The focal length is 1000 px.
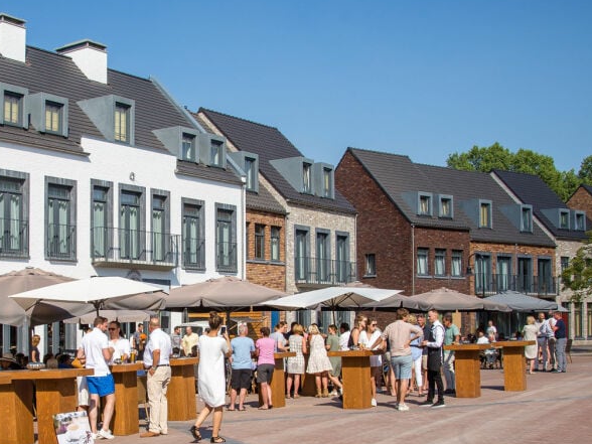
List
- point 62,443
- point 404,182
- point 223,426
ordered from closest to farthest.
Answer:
point 62,443
point 223,426
point 404,182

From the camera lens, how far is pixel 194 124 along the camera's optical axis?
4047 centimetres

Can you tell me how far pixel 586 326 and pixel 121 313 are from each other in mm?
48101

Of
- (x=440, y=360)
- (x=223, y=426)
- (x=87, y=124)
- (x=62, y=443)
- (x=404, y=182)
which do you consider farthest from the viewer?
(x=404, y=182)

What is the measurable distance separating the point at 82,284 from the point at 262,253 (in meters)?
25.6

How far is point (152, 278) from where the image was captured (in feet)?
118

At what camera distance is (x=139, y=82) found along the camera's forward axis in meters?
41.2

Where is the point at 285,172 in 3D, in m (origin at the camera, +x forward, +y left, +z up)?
(46.52, 0.52, 2.25)

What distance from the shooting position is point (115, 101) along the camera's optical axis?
3505 cm

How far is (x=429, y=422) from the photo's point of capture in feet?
55.4

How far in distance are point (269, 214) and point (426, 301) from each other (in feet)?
49.8

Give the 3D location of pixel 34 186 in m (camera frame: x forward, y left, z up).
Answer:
(31.12, 8.26, 1.14)

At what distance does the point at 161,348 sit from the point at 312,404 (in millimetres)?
6638

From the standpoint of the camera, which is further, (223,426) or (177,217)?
(177,217)

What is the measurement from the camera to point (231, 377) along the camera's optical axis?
19754 millimetres

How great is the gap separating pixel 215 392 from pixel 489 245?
46.8 metres

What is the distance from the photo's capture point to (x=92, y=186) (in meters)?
33.4

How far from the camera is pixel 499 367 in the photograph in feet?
116

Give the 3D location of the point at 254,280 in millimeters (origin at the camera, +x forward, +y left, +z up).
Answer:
(41020, 1715, -2393)

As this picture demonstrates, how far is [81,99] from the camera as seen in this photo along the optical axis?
35.7 metres

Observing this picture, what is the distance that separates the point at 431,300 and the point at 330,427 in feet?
42.6

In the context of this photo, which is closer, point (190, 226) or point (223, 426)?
point (223, 426)
